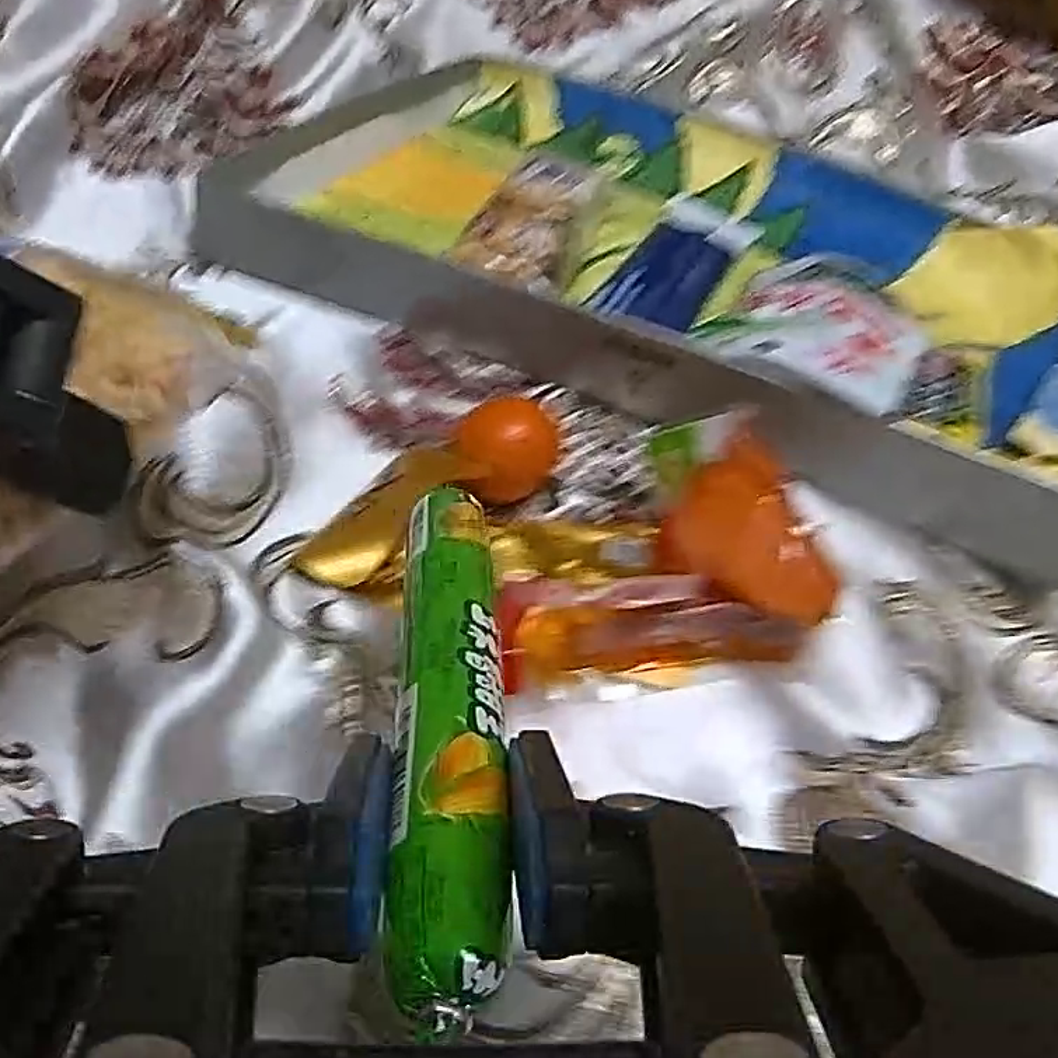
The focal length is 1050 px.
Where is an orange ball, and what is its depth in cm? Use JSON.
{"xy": [510, 443], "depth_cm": 29.9}
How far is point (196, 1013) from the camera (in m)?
0.06
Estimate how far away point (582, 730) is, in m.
0.24
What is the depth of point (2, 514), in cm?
17.1
